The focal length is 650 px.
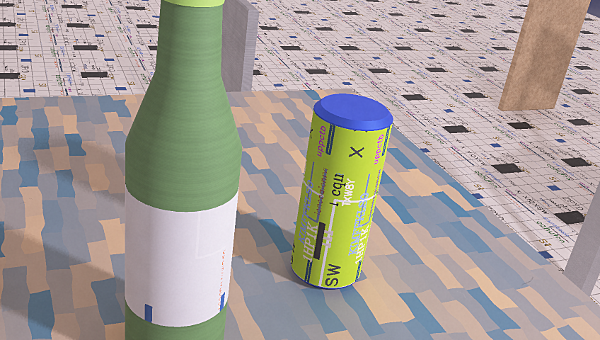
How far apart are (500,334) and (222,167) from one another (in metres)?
0.247

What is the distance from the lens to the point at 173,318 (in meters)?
0.355

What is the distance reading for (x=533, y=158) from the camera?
2690mm

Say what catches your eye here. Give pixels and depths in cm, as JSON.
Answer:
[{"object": "can", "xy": [339, 189], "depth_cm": 42.4}]

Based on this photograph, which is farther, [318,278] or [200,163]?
[318,278]

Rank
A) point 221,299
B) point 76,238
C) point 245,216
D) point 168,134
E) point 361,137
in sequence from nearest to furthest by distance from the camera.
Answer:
point 168,134
point 221,299
point 361,137
point 76,238
point 245,216

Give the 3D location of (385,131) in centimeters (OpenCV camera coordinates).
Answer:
(5.5, -2.5, 41.4)

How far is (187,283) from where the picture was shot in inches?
13.58

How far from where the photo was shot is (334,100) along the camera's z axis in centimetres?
43.1

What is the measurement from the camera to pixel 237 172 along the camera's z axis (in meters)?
0.337

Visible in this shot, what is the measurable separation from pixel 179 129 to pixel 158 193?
0.034 metres

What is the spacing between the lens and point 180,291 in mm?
346

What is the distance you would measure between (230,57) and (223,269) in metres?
1.750

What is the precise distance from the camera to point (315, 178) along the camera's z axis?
0.430 metres

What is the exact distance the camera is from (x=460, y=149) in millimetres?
2669

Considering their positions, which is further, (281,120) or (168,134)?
(281,120)

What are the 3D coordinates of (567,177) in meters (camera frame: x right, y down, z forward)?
(1.060, 0.029, 2.568)

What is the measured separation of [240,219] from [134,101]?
0.835 feet
